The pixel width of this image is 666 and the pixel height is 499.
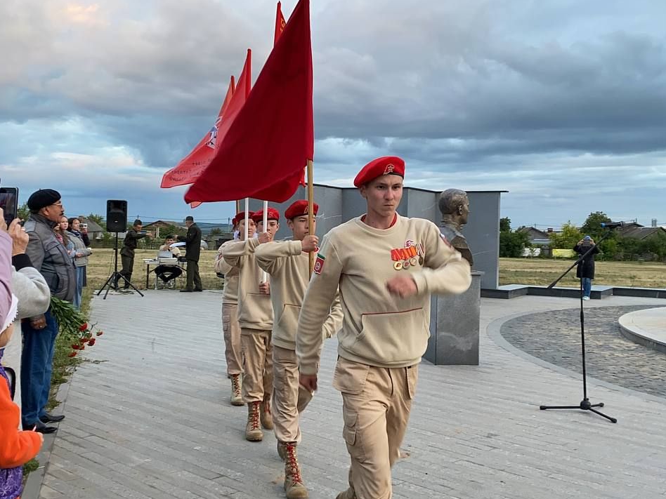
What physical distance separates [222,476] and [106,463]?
94 centimetres

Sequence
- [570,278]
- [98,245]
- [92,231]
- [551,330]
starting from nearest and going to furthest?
[551,330] → [570,278] → [92,231] → [98,245]

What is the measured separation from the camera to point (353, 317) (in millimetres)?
3854

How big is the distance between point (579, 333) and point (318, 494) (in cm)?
1058

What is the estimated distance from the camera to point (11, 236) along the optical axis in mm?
3087

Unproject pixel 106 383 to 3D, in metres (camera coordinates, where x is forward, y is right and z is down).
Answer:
(8.13, -2.67, 1.58)

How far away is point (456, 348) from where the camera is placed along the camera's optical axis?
9.75 meters

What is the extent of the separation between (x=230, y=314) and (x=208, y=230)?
1909 inches

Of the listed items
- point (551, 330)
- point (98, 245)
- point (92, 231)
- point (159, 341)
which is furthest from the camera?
point (98, 245)

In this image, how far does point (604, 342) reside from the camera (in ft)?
41.6

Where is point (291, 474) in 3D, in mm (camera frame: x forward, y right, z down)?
(4741, -280, 1530)

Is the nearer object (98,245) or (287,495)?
(287,495)

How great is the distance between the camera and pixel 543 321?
15.9 metres

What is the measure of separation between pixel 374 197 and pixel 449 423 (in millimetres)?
3446

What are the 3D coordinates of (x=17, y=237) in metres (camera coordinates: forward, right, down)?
(3.11, -1.43, -0.05)

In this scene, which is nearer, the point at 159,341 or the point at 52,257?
the point at 52,257

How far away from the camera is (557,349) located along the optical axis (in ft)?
38.8

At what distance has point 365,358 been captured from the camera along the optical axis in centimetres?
377

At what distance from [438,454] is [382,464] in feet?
7.10

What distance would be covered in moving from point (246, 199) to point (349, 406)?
290cm

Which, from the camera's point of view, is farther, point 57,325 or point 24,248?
point 57,325

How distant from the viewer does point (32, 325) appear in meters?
5.38

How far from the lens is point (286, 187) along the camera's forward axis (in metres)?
6.03
